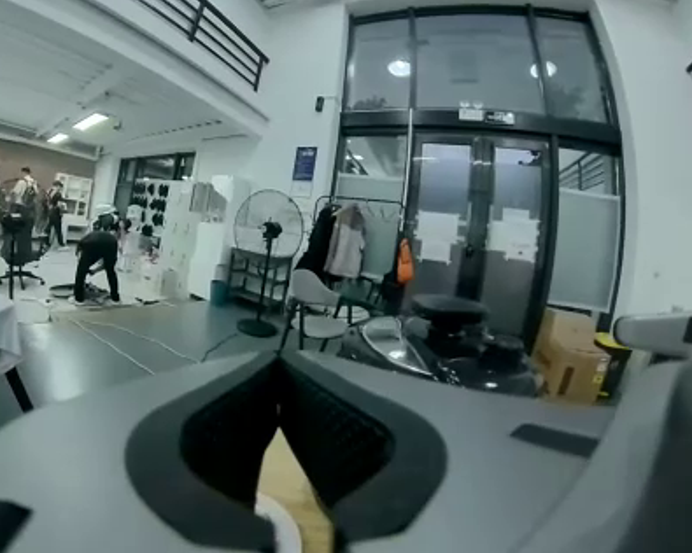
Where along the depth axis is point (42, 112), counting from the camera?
1.94 m
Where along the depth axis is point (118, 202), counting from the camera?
4.20 m
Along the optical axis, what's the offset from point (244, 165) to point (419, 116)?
-0.44 m
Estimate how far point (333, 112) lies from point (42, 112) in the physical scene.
4.89 m
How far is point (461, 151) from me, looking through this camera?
2.88 m
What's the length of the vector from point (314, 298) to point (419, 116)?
2.51 m
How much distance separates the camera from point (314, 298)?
2.09 m
